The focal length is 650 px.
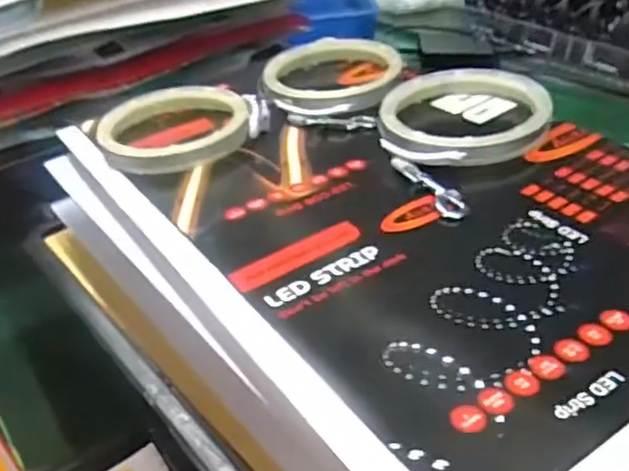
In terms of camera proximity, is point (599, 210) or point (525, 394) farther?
point (599, 210)

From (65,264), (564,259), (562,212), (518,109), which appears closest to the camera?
(564,259)

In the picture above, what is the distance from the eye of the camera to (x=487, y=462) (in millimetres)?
269

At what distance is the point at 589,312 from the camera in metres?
0.339

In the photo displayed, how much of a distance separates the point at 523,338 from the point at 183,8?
63.2 cm

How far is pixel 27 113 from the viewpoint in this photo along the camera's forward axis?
75.1 centimetres

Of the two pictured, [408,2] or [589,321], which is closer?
[589,321]

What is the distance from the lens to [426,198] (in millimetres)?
434

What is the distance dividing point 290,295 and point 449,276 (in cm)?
9.0

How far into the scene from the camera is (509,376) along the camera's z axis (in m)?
0.306

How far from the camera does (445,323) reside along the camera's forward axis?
1.117 ft

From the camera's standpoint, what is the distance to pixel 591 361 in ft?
1.017

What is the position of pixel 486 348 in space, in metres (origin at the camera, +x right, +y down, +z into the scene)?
(0.084, 0.055, 0.322)

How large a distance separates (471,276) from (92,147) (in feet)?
1.094

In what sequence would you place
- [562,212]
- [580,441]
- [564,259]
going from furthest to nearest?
[562,212] → [564,259] → [580,441]

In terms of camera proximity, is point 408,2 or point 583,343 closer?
point 583,343

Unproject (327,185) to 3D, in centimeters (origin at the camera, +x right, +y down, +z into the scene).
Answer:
(0.9, -3.5, 45.9)

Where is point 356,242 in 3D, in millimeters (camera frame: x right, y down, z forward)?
(26, 4, 400)

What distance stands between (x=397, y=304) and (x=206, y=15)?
23.47 inches

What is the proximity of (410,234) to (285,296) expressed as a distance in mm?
93

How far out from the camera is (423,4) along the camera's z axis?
49.11 inches

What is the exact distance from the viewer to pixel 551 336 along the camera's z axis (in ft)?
1.068

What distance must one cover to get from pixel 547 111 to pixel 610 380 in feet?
0.770
